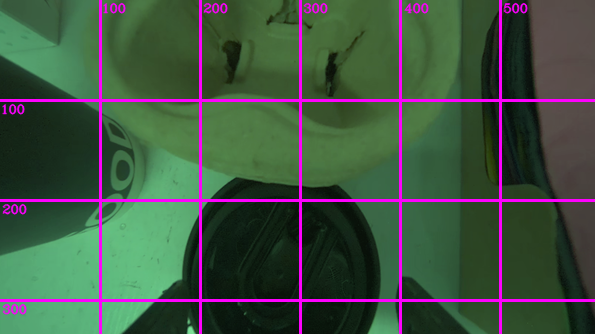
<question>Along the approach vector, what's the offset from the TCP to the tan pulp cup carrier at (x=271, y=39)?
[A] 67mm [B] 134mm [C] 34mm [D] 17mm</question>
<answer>A</answer>
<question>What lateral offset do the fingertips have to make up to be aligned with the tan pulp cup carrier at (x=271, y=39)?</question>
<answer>3mm left</answer>
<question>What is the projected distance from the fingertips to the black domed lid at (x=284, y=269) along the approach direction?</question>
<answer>16mm</answer>
